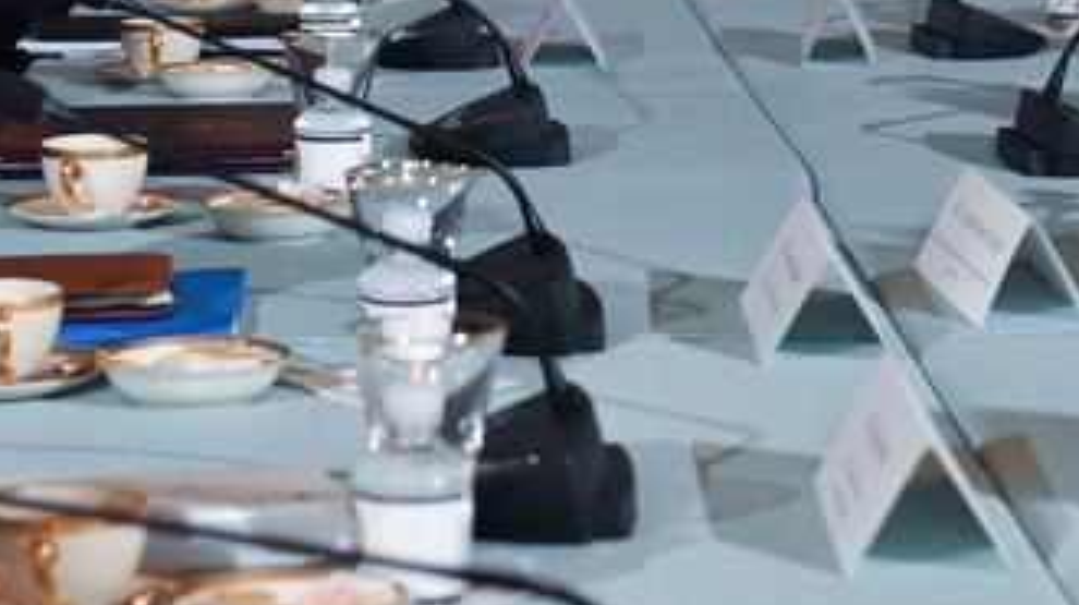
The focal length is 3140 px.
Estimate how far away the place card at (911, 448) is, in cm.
167.9
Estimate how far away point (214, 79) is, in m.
3.414
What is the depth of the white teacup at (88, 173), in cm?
265.0
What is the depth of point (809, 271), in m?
2.152
